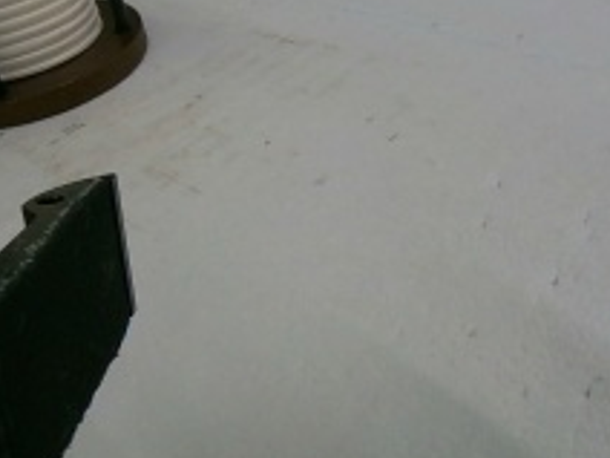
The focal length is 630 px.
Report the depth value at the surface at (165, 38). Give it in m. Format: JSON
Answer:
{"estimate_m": 0.304}
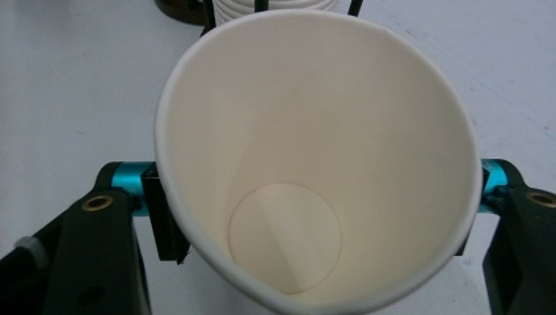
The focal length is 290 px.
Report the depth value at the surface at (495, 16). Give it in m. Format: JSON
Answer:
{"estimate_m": 0.249}
